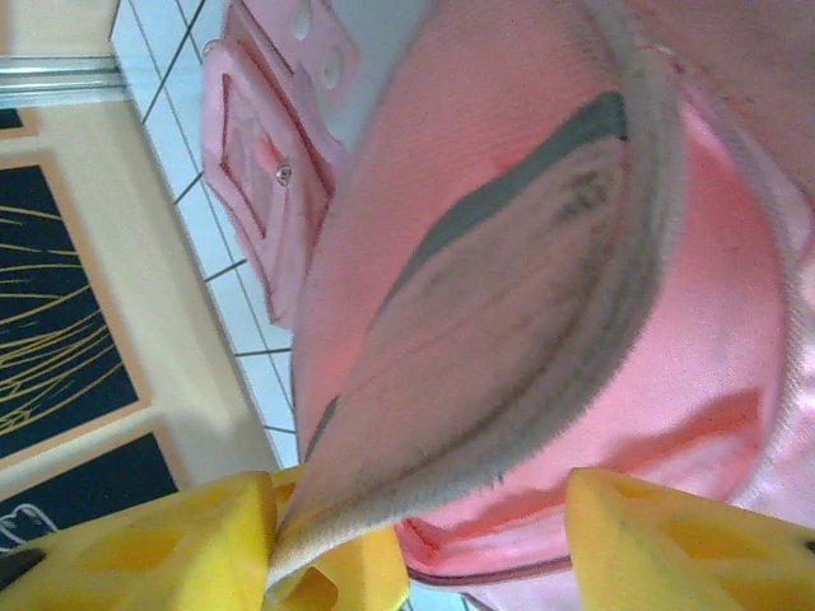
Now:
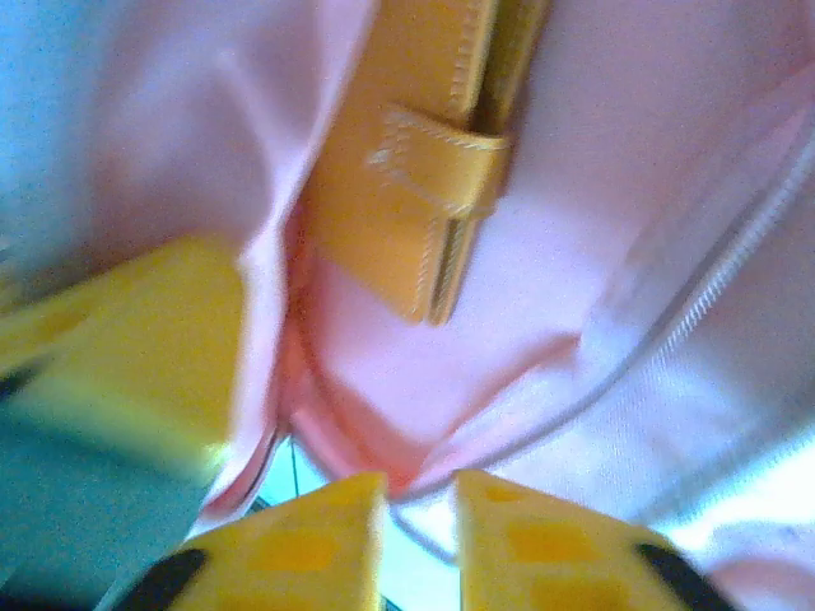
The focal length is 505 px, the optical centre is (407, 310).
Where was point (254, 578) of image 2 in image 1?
on the gripper
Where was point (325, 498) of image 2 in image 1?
on the gripper
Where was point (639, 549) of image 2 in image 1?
on the gripper
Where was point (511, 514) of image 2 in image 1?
on the gripper
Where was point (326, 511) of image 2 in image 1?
on the gripper
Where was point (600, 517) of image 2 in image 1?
on the gripper
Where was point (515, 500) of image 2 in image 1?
on the gripper
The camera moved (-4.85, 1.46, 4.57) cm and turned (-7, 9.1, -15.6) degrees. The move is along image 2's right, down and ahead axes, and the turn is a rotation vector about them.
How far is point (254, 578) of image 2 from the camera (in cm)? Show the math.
In image 1: it moves with the camera, so can't triangulate
Depth: about 5.8 cm
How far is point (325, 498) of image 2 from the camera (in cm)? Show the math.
In image 1: it moves with the camera, so can't triangulate
Depth: about 7.9 cm
